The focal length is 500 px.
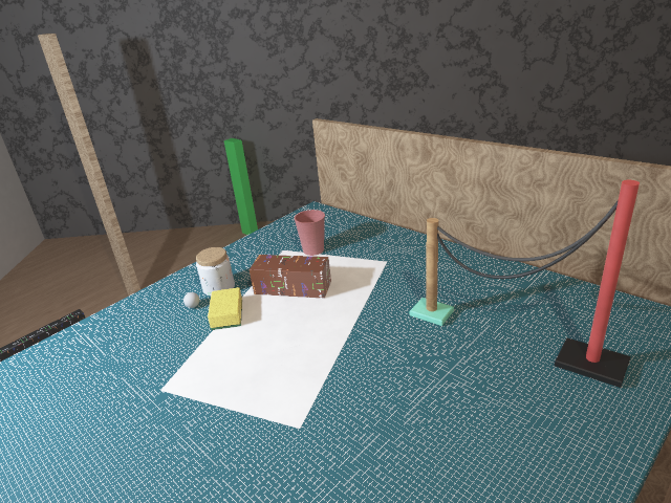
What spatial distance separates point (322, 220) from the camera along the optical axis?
53.77 inches

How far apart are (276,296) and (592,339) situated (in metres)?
0.69

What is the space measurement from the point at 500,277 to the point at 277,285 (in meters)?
0.52

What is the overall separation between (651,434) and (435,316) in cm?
41.8

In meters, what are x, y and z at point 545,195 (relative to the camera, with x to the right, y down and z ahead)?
(0.496, -0.133, 1.226)

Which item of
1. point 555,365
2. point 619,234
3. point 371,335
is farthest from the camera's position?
point 371,335

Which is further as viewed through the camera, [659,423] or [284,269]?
[284,269]

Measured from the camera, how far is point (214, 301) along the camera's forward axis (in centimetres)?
117.8

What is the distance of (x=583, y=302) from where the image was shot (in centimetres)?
113.3

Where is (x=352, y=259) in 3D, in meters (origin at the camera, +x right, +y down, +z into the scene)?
(0.045, 0.022, 1.374)

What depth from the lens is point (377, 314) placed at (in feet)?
3.77

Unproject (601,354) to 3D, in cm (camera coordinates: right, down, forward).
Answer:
(49.0, 19.2, 96.8)

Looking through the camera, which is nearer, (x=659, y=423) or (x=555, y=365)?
(x=659, y=423)

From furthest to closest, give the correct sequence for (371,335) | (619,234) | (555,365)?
(371,335) > (555,365) > (619,234)

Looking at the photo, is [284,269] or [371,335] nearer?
[371,335]

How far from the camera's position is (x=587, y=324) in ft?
3.50

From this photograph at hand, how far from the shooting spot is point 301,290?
4.014ft

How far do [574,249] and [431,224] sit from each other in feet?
0.84

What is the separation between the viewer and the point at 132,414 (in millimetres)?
931

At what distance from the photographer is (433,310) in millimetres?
1118

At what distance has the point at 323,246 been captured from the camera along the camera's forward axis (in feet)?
4.66

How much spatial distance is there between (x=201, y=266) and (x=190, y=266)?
20.7 cm

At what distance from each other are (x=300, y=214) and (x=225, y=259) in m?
0.27
